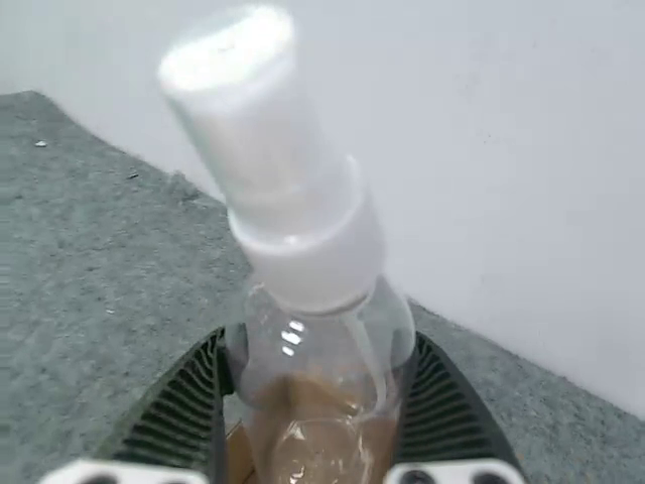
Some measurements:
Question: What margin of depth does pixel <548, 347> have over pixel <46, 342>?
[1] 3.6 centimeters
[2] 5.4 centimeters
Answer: [2]

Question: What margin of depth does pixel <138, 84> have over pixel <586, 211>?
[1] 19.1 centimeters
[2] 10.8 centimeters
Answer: [1]

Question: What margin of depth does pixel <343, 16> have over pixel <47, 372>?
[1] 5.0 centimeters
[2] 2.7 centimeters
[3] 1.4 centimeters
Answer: [1]

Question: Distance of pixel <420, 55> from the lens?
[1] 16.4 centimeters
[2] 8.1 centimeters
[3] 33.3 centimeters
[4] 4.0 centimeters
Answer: [3]

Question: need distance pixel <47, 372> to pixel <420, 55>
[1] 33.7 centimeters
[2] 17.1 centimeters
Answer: [1]

